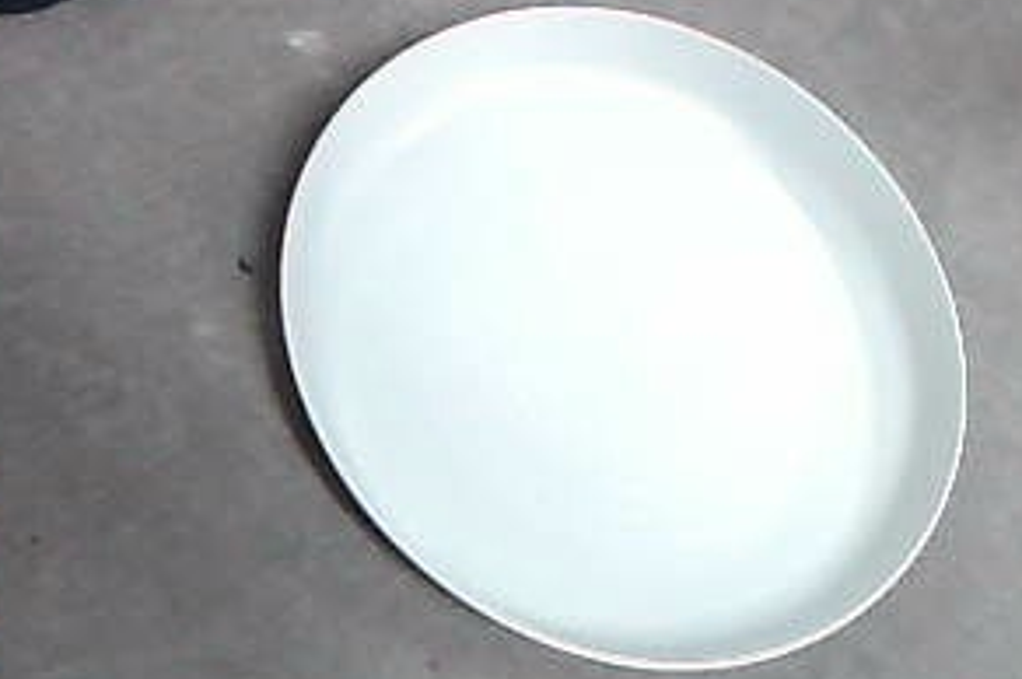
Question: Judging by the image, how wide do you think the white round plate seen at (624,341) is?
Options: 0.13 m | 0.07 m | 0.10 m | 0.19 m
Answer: 0.19 m

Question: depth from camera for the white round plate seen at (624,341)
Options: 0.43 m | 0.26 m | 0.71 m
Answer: 0.43 m

